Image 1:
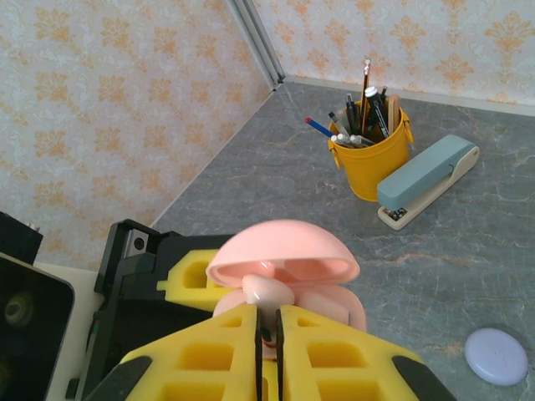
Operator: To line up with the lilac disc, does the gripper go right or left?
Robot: Right.
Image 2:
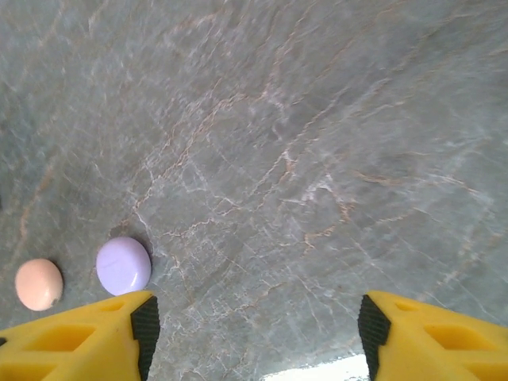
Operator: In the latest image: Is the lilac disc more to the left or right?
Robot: Left.
